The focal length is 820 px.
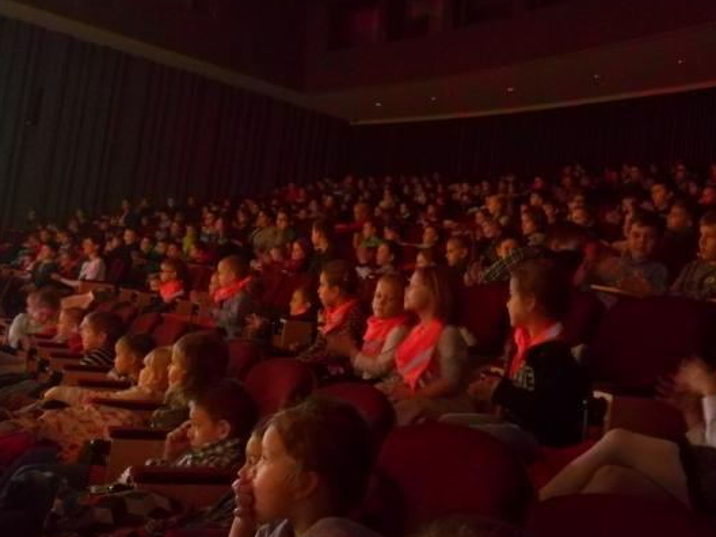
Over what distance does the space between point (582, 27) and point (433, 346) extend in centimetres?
558

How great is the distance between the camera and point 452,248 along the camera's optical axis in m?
4.02

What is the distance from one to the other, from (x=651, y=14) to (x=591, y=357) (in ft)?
16.2

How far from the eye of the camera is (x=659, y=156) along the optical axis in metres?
8.08

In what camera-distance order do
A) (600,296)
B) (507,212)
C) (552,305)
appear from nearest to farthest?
(552,305), (600,296), (507,212)

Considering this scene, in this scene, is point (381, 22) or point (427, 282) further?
point (381, 22)

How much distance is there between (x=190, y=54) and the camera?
9.03 meters

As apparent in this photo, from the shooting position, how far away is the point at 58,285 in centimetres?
526

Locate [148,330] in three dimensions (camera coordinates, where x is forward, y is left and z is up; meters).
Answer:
(3.26, 0.81, -0.24)

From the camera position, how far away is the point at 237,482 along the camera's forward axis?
124cm

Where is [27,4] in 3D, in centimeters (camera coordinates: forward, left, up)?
(777, 307, 247)

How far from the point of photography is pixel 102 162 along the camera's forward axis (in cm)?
956

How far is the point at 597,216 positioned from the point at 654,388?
297cm

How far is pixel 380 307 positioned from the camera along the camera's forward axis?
252 cm

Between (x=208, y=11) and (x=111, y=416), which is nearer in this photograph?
(x=111, y=416)

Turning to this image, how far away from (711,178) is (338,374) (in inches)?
181

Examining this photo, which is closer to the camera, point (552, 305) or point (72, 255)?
point (552, 305)

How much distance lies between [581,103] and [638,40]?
7.54 feet

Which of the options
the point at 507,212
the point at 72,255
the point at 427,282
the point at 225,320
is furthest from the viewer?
the point at 72,255

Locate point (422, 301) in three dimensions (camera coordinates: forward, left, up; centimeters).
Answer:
(222, -18, -9)

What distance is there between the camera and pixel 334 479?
1.16 m

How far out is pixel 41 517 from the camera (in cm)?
181

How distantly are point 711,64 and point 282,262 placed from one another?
4.37 m
